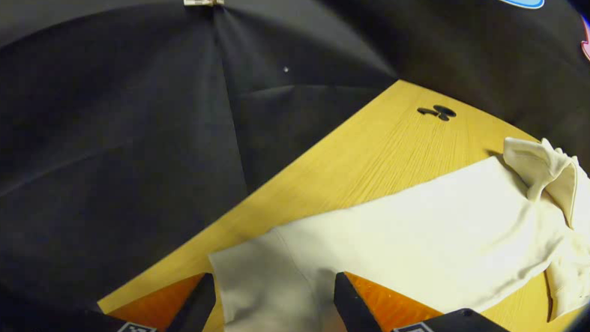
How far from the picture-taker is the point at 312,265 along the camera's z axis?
178mm

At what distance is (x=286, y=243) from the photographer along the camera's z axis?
194mm

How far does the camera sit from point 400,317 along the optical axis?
85 millimetres

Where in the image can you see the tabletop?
(438, 114)

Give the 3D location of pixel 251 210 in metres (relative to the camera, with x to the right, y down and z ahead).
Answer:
(-0.043, 0.050, 0.230)

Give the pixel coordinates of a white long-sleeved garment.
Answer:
(441, 234)

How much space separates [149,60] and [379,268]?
1.690 ft

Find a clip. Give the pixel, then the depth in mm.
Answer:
[204, 0], 371 mm

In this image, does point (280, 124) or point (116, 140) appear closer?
point (116, 140)

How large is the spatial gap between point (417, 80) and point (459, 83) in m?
0.11

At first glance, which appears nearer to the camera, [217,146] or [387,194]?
[387,194]

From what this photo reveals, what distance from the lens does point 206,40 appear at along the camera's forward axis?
43.3cm

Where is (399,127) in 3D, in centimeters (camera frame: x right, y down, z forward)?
(17.6, -7.5, 37.3)

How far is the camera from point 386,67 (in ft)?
1.76

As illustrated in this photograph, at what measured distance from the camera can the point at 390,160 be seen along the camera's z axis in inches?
12.04

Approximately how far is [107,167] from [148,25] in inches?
12.91

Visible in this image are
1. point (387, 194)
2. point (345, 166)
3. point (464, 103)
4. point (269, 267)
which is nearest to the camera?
point (269, 267)

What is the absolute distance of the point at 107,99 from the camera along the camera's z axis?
32.4 cm

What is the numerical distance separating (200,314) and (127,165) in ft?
1.38

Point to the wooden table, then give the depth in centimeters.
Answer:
(366,152), 31.9 centimeters

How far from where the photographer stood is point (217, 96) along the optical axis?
51.1cm
